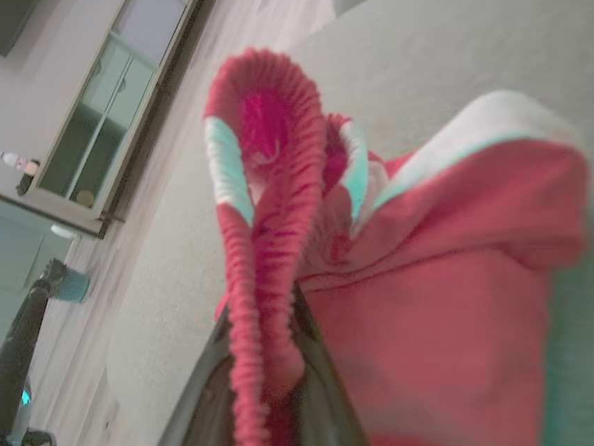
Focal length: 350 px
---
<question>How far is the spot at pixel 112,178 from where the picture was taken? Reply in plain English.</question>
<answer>In camera coordinates, the spot at pixel 112,178 has a depth of 206.9 centimetres.</answer>
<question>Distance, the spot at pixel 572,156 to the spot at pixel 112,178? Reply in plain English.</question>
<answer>distance from the spot at pixel 572,156 to the spot at pixel 112,178 is roughly 231.9 centimetres</answer>
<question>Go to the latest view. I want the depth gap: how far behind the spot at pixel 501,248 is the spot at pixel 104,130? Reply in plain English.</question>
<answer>Compared with the spot at pixel 501,248, the spot at pixel 104,130 is farther from the lens by 193.7 centimetres.</answer>
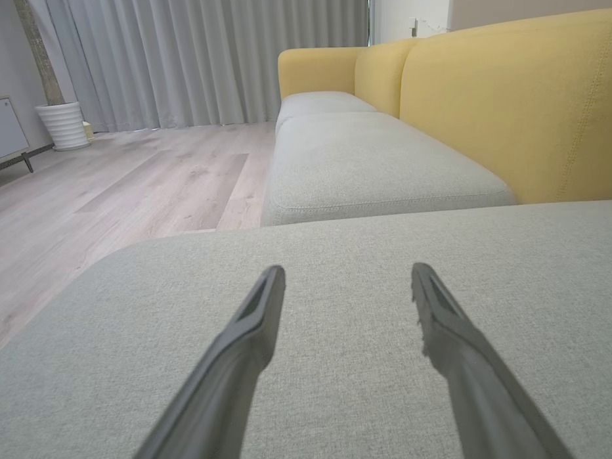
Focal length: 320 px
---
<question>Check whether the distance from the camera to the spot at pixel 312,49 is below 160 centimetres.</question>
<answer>nope</answer>
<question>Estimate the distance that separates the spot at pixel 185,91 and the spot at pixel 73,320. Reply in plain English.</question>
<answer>The distance separating the spot at pixel 185,91 and the spot at pixel 73,320 is roughly 373.5 centimetres.</answer>
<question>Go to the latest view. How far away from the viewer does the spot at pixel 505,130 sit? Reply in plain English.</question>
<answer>The spot at pixel 505,130 has a depth from the camera of 73.9 centimetres.</answer>
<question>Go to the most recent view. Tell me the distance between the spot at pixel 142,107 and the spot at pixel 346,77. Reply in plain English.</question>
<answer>The Euclidean distance from the spot at pixel 142,107 to the spot at pixel 346,77 measures 227.1 centimetres.</answer>
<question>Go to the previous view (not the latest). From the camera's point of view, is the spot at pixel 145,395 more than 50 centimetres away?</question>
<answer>nope</answer>
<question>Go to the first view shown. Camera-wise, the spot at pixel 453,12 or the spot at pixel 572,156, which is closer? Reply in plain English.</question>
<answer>Looking at the spot at pixel 453,12 and the spot at pixel 572,156, the camera sits closer to the spot at pixel 572,156.</answer>
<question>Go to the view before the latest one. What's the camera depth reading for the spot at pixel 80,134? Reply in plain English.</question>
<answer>By my estimate, the spot at pixel 80,134 is 197.9 centimetres from the camera.</answer>
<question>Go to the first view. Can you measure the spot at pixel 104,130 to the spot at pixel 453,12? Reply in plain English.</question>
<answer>The spot at pixel 453,12 lies at a distance from the spot at pixel 104,130 of about 226.3 centimetres.</answer>
